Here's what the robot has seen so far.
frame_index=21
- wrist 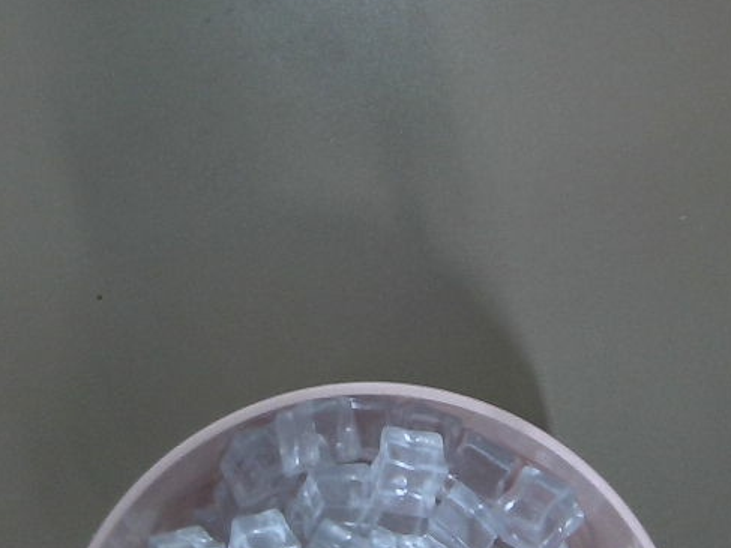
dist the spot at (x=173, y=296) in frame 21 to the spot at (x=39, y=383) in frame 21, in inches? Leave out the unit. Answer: 2.8
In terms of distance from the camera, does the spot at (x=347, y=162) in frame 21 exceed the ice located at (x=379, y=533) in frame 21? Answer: yes
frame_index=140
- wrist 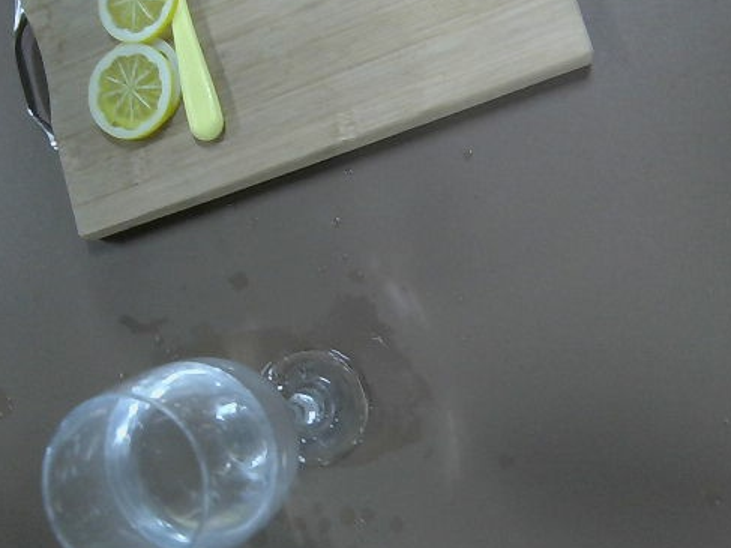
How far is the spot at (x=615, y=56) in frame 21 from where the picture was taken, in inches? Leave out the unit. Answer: 12.0
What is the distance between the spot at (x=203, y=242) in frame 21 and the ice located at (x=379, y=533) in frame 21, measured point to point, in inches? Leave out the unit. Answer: 5.7
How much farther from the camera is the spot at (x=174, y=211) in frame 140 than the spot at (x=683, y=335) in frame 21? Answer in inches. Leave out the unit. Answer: 5.3
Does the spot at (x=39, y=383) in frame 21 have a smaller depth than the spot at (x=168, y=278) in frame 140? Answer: yes
